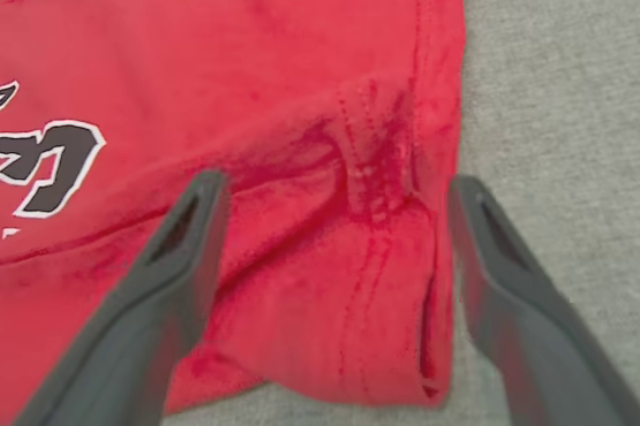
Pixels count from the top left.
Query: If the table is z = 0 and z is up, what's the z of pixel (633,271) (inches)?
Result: 0
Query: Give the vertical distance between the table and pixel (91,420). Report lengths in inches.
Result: 3
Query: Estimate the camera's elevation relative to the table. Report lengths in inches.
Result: 5
